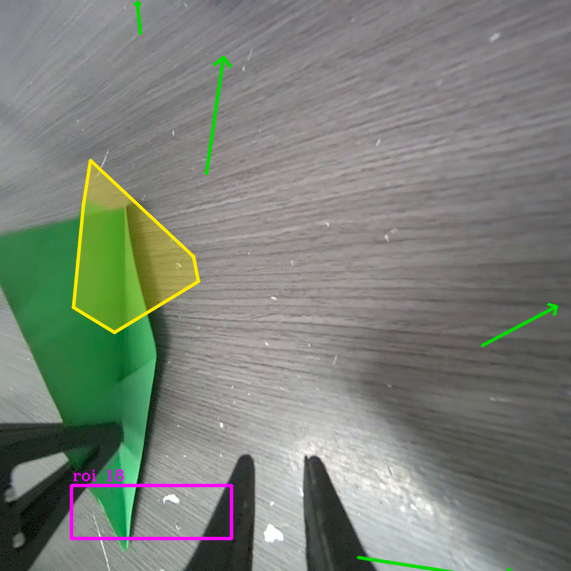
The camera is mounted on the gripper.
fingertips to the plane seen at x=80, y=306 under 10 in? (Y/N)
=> Y
